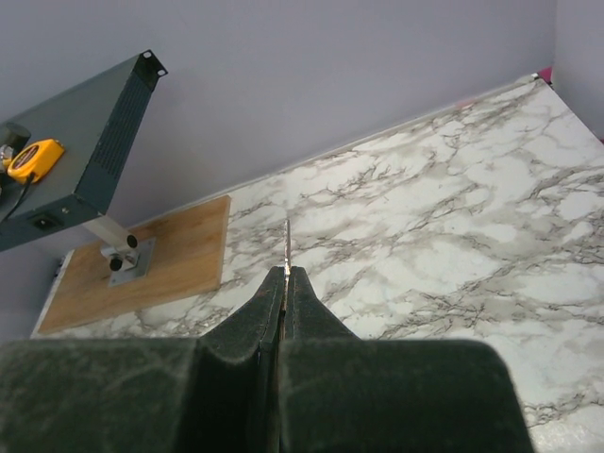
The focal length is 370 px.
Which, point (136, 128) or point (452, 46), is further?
point (452, 46)

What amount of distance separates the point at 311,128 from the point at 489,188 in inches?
13.23

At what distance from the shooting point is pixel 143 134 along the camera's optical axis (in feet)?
2.280

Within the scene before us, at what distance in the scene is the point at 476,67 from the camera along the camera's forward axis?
0.641 meters

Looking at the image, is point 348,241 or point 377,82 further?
point 377,82

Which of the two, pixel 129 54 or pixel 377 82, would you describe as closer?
pixel 129 54

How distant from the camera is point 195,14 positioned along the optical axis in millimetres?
537

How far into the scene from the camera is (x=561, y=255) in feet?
1.490

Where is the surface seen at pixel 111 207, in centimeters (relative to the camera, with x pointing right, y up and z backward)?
(-43.9, 4.9, -83.9)

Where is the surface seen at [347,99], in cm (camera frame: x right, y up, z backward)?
(7.8, 23.4, -67.1)

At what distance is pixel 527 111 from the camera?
1.997 ft

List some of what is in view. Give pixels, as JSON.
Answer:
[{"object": "key", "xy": [287, 241]}]

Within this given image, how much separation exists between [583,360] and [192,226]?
665 mm

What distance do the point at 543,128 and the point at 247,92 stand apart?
1.590 feet

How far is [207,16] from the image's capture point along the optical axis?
0.540m

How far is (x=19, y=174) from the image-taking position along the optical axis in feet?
1.403

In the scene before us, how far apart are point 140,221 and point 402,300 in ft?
2.153

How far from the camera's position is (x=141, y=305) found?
2.283 feet
